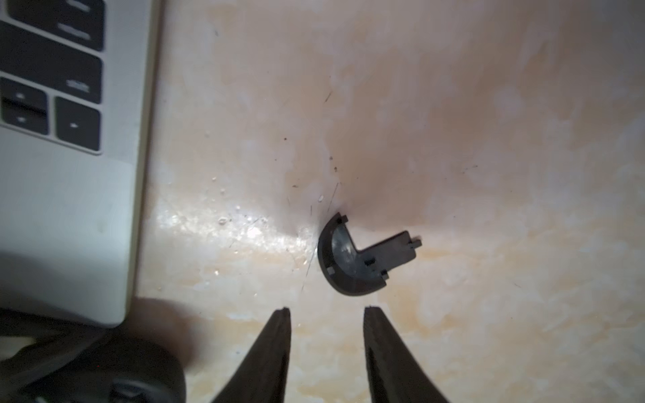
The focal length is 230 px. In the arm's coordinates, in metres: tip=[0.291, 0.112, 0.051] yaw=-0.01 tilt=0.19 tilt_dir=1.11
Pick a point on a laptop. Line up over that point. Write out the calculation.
Laptop: pixel (77, 48)
Spot straight below the gripper: (320, 275)
Offset right in the image ≈ -0.091 m
Offset up in the image ≈ 0.102 m
Image right, in the arm's axes = (cos(yaw), sin(yaw)) = (cos(-0.01), sin(-0.01)) = (1.000, -0.010)
Image up, in the arm's axes = (-sin(yaw), cos(yaw)) = (0.010, 1.000)
Move = offset right · image right + offset up · image up = -0.091 · (1.000, -0.010) + 0.102 · (0.010, 1.000) = (-0.090, 0.103) m
New position = tip + move = (0.291, 0.112) + (-0.090, 0.103) = (0.201, 0.215) m
Distance to move = √((-0.090)² + 0.103²) = 0.137 m
Already lined up (within 0.02 m)? 0.137 ≥ 0.02, so no
